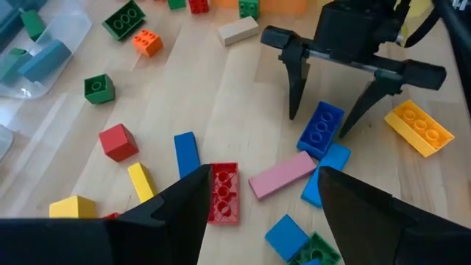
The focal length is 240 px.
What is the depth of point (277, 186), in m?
0.260
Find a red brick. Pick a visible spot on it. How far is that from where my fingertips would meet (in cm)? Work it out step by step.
Where the fingertips would meet: pixel (259, 176), depth: about 11.0 cm
Red brick: pixel (223, 193), depth: about 25.5 cm
Forward = object depth - fingertip depth = 25.5 - 11.0 = 14.5 cm
Right of the fingertips: about -2.5 cm
Down from the fingertips: about 4.3 cm
Distance = sqrt(forward^2 + right^2 + down^2) = sqrt(14.5^2 + (-2.5)^2 + 4.3^2) = 15.3 cm
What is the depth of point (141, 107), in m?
0.334
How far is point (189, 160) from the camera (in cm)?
28.0
